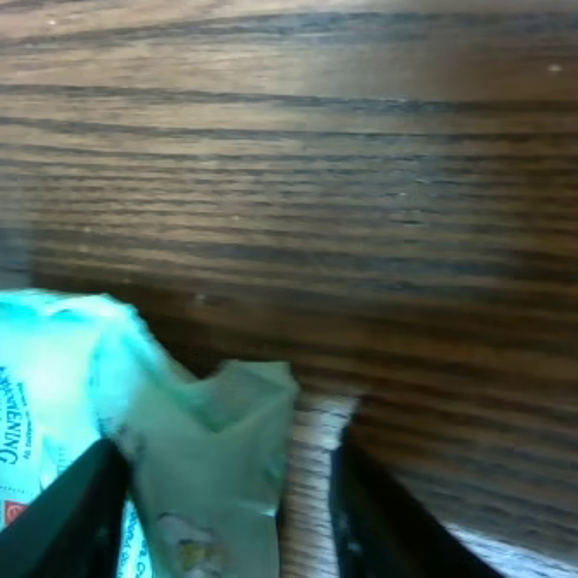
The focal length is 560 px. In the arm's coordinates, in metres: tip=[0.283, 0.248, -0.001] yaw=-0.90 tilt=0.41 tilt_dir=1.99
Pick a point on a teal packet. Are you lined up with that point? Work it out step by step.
Teal packet: at (56, 376)
Where the gripper would land: (232, 470)
Error right in the picture: about -0.029 m
Error up in the picture: about 0.015 m
Picture right, in the arm's axes = (cos(yaw), sin(yaw)) = (cos(-0.90), sin(-0.90)) = (0.622, -0.783)
Picture up, in the arm's axes = (-sin(yaw), cos(yaw)) = (0.783, 0.622)
Move = error right * picture right + error up * picture up = -0.029 * (0.622, -0.783) + 0.015 * (0.783, 0.622) = (-0.006, 0.032) m
Target = tip + move = (0.283, 0.248) + (-0.006, 0.032) = (0.277, 0.280) m
Distance to move = sqrt((-0.006)^2 + 0.032^2) = 0.033 m
Lined up (within 0.02 m)? 0.033 >= 0.02, so no
